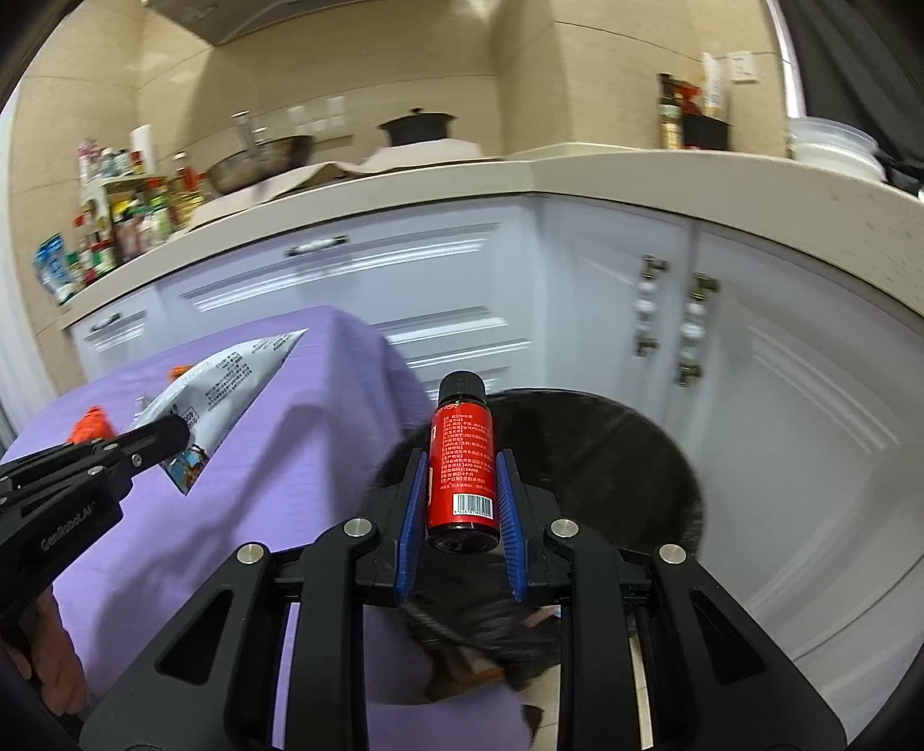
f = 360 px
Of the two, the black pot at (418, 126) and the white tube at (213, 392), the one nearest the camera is the white tube.
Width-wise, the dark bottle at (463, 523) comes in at 2 cm.
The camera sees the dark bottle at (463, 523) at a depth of 10 cm.
